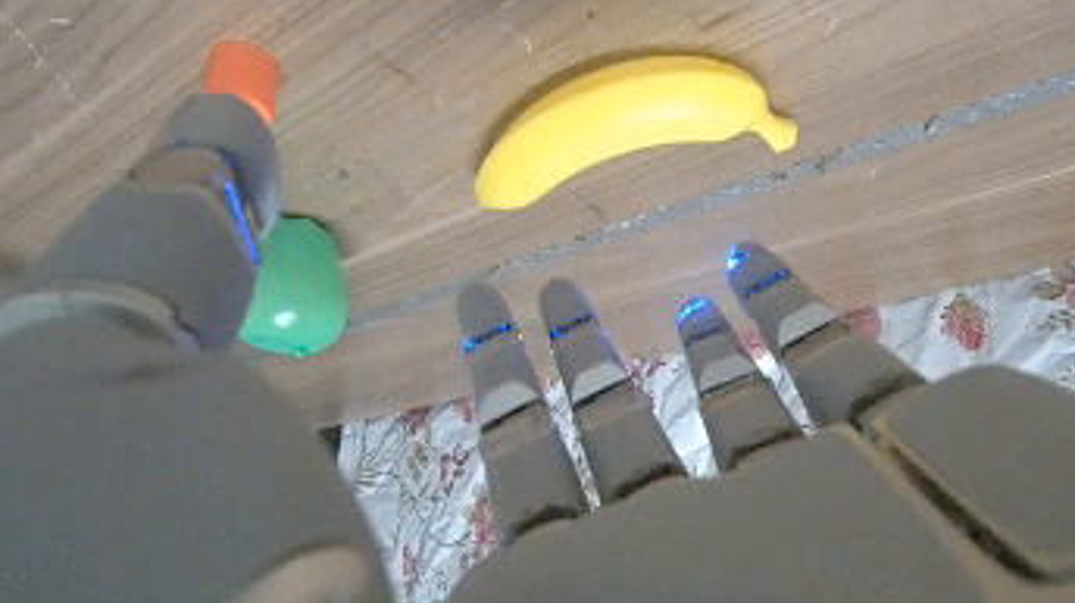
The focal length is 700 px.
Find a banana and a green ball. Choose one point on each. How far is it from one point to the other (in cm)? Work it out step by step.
Banana: pixel (654, 101), depth: about 29.9 cm
Green ball: pixel (298, 307), depth: about 39.9 cm
Difference across the image: about 21.5 cm
Depth difference = 39.9 - 29.9 = 10.0 cm
Total distance = sqrt(difference across the image^2 + depth difference^2) = sqrt(21.5^2 + 10.0^2) = 23.7 cm
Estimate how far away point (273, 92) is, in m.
0.30
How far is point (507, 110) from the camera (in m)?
0.34
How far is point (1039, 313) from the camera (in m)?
0.55
